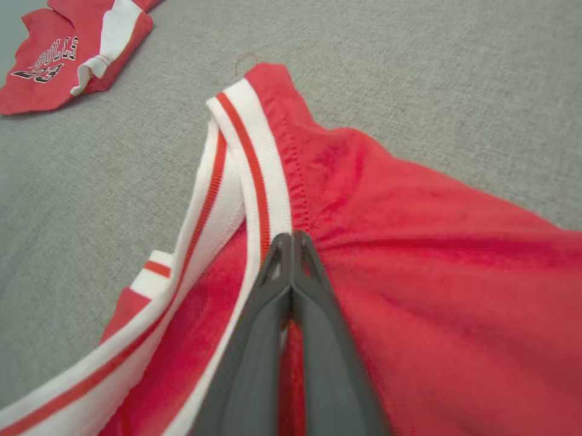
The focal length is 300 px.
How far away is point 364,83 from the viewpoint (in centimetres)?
15.0

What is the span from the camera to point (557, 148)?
10.8cm

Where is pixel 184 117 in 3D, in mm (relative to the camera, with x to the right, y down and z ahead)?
(-62, -59, 171)

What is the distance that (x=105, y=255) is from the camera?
0.445 feet

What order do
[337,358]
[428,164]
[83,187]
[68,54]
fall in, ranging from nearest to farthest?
[337,358]
[428,164]
[83,187]
[68,54]

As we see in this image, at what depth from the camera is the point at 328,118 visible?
0.14m

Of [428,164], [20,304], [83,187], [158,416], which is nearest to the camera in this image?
[158,416]

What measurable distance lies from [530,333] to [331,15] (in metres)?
0.21

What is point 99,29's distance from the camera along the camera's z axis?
9.83 inches

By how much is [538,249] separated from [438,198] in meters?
0.03

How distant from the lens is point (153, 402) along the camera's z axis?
0.09m

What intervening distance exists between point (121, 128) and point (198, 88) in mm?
55

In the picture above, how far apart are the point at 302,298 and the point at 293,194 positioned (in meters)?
0.04

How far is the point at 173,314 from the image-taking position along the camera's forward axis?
10.3cm

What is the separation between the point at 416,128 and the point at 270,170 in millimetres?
68

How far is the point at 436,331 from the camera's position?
3.16 inches

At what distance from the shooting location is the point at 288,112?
0.354ft

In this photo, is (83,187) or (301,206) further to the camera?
(83,187)

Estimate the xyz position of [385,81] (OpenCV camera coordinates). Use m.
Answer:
(0.046, -0.067, 0.147)

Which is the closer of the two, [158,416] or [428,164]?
[158,416]

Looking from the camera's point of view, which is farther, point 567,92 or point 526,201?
point 567,92

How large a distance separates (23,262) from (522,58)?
0.891ft

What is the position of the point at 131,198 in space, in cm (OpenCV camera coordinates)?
(-8.2, -1.0, 14.9)
